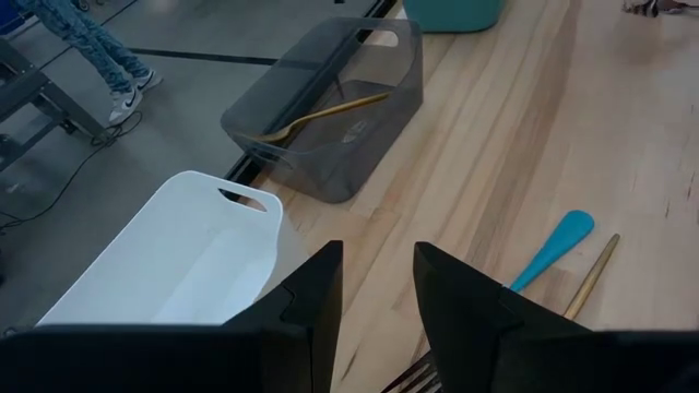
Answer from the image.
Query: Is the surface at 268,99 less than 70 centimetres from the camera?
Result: Yes.
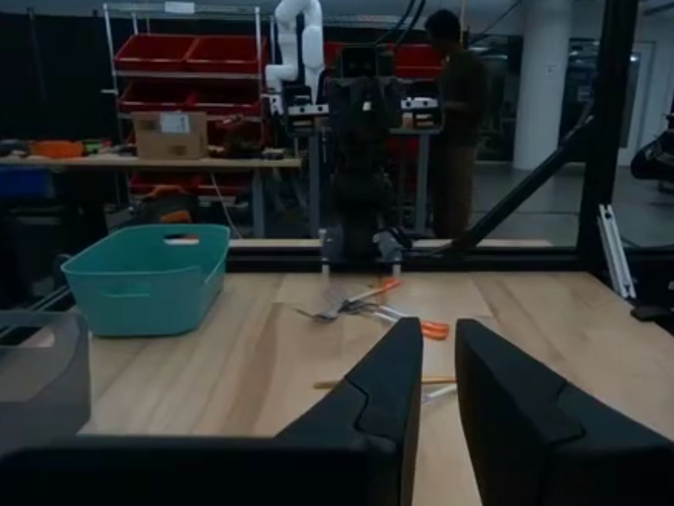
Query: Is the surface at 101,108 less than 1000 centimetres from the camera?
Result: Yes.
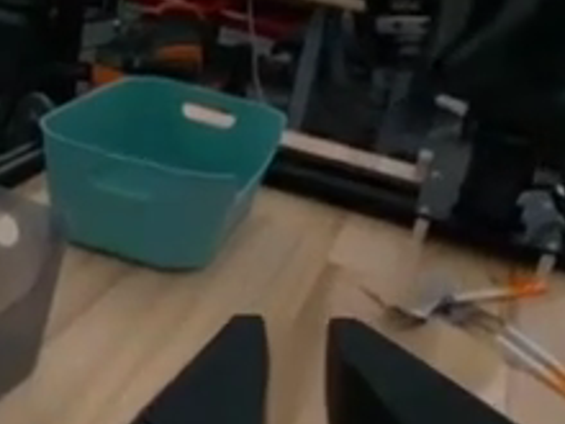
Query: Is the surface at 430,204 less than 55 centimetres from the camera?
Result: No.
